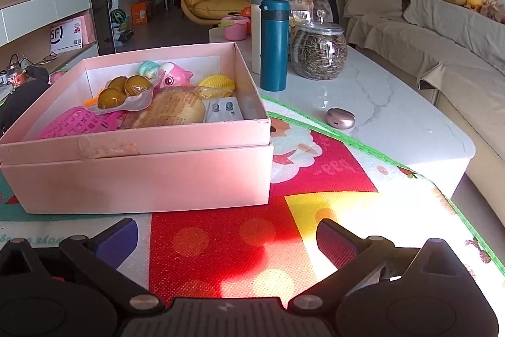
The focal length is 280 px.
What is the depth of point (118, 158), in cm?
15.9
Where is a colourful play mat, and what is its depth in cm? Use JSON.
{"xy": [326, 171], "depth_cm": 22.6}
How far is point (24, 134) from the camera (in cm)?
18.7
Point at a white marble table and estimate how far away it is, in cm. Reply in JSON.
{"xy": [390, 100], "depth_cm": 60.9}
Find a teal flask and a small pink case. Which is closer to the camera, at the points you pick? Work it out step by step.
Teal flask: at (273, 44), depth ≈ 58.1 cm
Small pink case: at (340, 117), depth ≈ 49.1 cm
Comparison: 49.1 < 58.1
Closer to the camera: small pink case
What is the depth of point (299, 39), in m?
0.677
